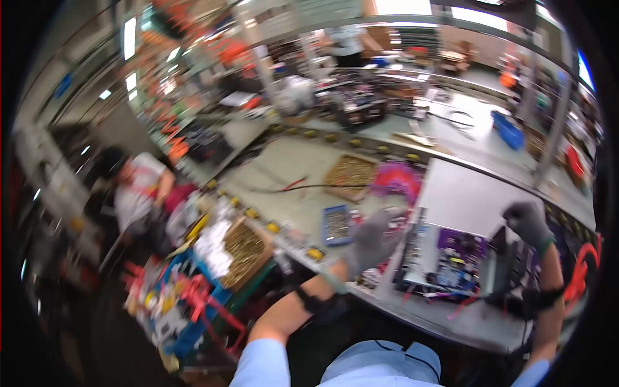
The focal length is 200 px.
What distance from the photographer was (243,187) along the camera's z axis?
102.3 centimetres

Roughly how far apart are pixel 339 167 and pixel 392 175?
247 mm

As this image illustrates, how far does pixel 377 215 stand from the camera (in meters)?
0.341

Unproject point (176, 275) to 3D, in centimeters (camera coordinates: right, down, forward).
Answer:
(-49.2, 32.6, 57.1)

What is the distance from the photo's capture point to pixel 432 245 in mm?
353

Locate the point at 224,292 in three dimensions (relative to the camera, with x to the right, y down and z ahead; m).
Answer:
(-0.260, 0.329, 0.521)

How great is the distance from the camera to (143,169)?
2.860 feet

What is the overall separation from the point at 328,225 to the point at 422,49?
2.533 metres

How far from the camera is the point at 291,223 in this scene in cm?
76.9

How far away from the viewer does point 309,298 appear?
0.305 metres

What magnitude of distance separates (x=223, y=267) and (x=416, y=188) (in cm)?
73.6

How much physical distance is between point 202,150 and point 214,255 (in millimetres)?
894

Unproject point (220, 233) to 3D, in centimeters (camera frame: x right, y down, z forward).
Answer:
(-31.4, 16.2, 65.8)

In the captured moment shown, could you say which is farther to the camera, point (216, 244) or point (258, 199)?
point (258, 199)

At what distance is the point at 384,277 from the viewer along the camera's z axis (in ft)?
1.545

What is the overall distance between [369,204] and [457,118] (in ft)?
2.345

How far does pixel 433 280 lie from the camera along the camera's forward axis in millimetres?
311

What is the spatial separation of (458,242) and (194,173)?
1.271 meters

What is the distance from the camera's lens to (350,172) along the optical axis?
843 millimetres
